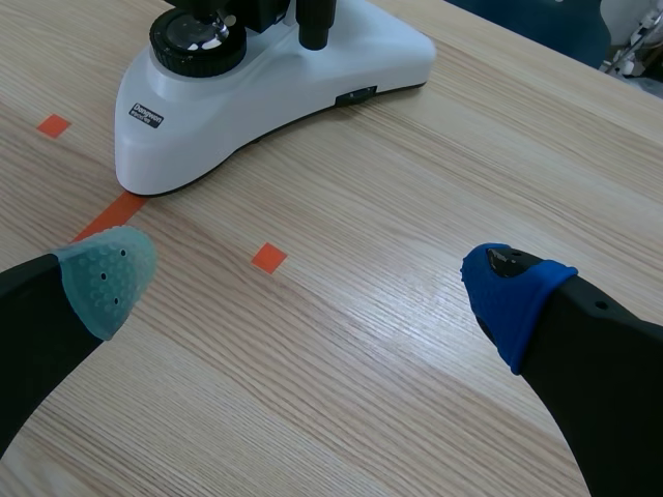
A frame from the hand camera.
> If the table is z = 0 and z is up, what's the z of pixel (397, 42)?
48 mm.
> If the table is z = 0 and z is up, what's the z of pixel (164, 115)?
59 mm.
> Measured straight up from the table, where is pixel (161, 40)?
87 mm.
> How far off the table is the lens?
275 mm.
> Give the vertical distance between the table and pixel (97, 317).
175 mm.
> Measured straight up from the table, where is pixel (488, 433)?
0 mm.
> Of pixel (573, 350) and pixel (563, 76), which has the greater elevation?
Pixel (573, 350).
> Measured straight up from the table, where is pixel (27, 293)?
194 mm.
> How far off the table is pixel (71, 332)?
179 mm.
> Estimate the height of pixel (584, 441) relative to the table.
195 mm.
